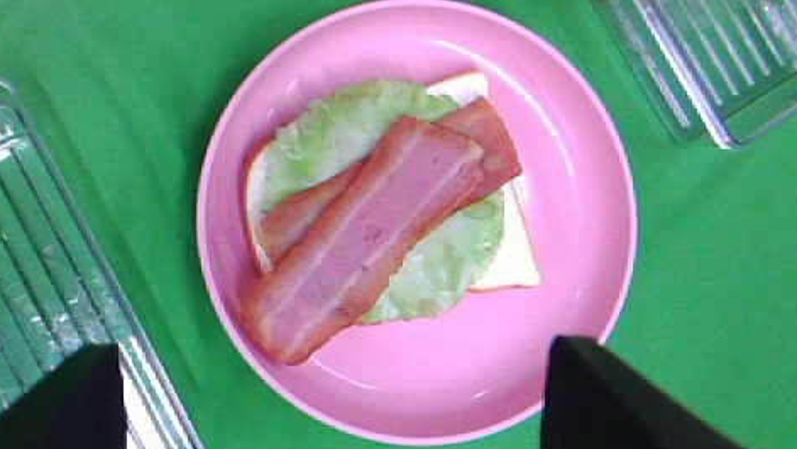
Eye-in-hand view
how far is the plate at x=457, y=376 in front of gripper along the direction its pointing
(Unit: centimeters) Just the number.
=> 24.6
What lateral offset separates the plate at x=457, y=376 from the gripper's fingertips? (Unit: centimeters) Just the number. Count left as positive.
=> -6.5
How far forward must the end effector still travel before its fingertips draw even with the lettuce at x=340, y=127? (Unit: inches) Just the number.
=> 10.6
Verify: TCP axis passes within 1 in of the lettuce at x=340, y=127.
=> no
